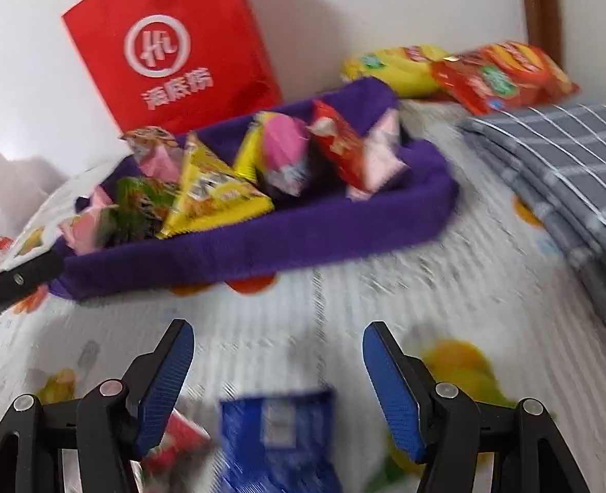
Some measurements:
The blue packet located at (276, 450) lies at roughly eleven centimetres from the camera.
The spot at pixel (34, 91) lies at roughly thirty-nine centimetres from the camera.
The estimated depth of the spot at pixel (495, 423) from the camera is seven centimetres.
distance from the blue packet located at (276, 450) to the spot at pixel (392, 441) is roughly five centimetres
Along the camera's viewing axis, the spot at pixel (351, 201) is seventeen centimetres out.
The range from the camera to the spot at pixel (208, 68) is thirty-three centimetres.
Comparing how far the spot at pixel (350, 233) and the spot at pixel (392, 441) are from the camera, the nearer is the spot at pixel (392, 441).
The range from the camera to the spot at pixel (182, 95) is thirty-five centimetres.
